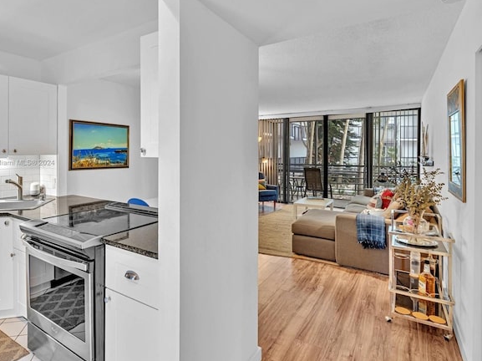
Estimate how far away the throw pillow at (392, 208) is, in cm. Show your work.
Endpoints: (384, 217), (401, 201)
Physical span ≈ 28.1 cm
Span in the image = √((401 − 384)² + (217 − 201)²) = 23 px
Focal length ≈ 290 px
Distance from the camera = focal length × physical span ÷ span in the image = 290 × 28.1 ÷ 23 = 354.3 cm
